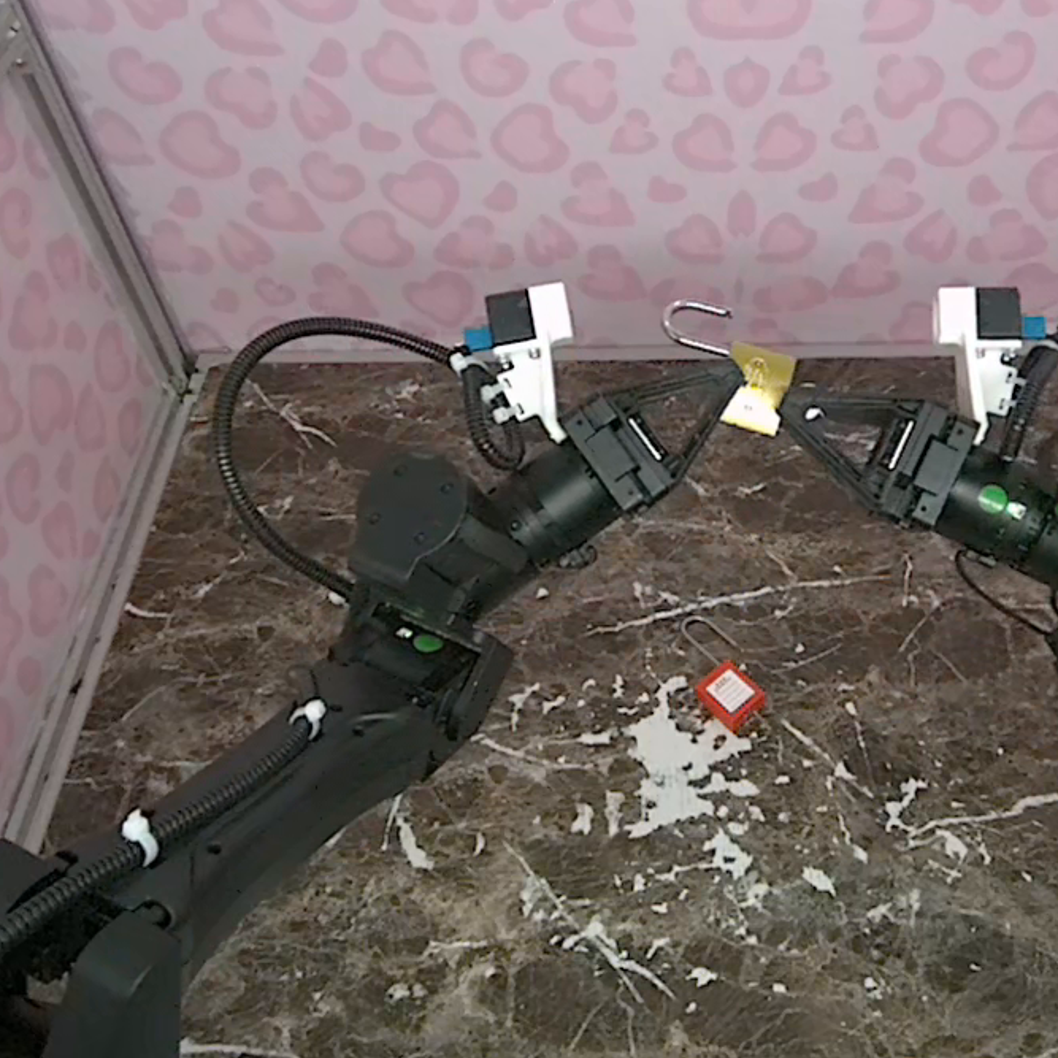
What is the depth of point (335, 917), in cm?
87.2
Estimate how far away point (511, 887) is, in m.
0.883
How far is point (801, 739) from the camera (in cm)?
95.7
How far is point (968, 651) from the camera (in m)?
1.010
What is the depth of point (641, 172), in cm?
110.7
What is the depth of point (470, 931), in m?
0.864
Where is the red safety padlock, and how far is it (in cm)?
(728, 693), 96.0 cm
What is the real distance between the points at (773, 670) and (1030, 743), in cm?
21.4
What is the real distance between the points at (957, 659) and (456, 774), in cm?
42.3
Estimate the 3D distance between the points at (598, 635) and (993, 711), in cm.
33.5
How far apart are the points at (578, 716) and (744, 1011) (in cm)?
26.0
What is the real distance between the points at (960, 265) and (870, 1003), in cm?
69.4
